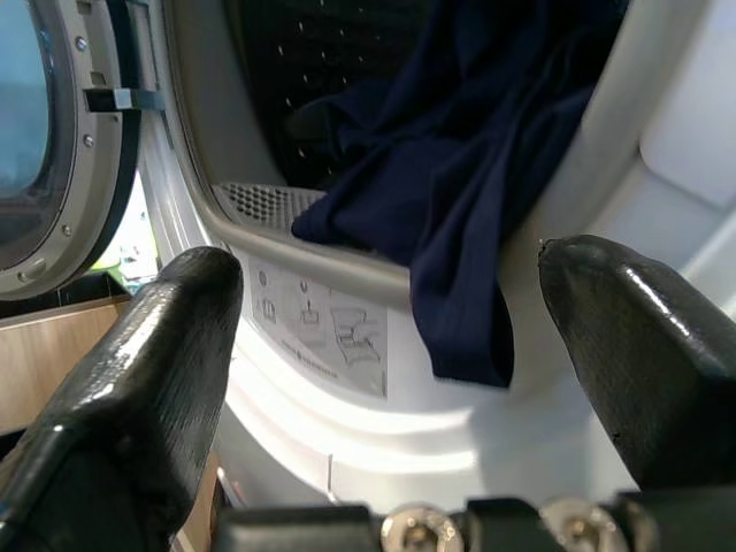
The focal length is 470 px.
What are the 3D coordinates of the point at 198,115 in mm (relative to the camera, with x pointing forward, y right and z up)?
(393, -145, 132)

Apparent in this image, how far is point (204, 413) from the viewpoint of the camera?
2.90 inches

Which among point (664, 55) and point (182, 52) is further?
point (182, 52)

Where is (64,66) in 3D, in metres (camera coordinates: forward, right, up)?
(0.342, -0.225, 0.151)

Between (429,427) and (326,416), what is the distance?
78 mm

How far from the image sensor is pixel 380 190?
252 millimetres

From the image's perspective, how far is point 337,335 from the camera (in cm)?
26.1

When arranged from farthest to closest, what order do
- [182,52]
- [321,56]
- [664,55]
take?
[321,56] > [182,52] > [664,55]

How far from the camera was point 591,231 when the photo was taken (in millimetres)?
152

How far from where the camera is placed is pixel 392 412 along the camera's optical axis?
0.237m

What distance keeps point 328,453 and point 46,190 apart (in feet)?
1.056

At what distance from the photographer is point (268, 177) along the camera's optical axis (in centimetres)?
46.5

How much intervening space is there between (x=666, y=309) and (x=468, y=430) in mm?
149

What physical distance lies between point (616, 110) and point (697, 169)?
0.091ft

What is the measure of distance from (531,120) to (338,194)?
12.4 cm

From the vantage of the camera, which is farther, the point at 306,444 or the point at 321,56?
the point at 321,56

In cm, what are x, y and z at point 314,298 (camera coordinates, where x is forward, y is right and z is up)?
(27.0, -3.2, -1.6)

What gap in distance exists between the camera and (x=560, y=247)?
0.305ft

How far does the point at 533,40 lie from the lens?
0.212 meters

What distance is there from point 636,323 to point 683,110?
85 mm

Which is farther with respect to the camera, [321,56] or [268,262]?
[321,56]

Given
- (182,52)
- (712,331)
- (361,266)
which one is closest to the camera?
(712,331)

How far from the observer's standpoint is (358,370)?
25.2 cm
